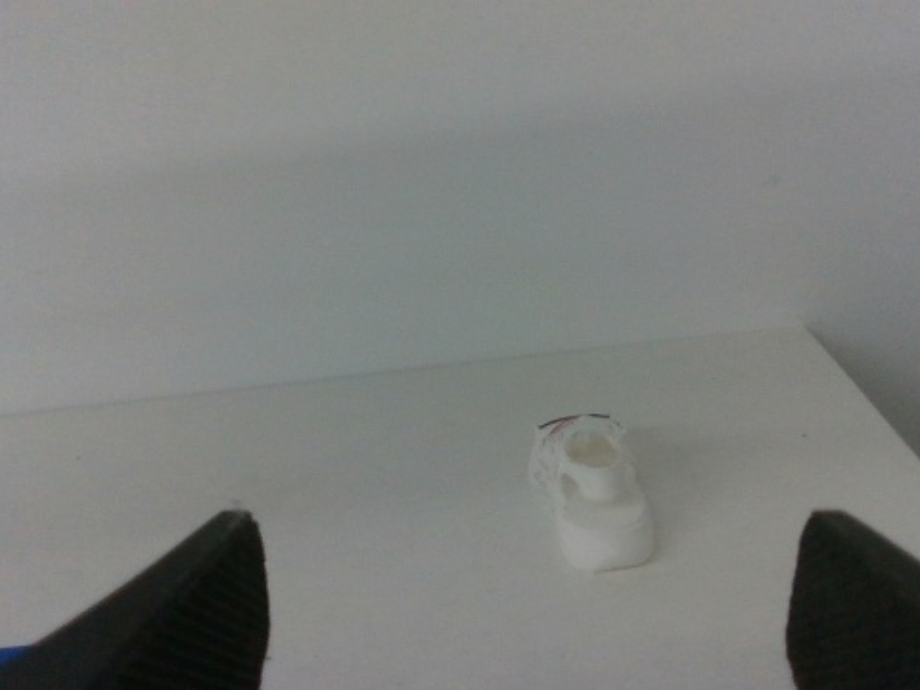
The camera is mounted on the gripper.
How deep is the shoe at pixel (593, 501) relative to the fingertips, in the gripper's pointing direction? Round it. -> 27cm or so.
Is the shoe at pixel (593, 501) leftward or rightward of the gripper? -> Confirmed: right.
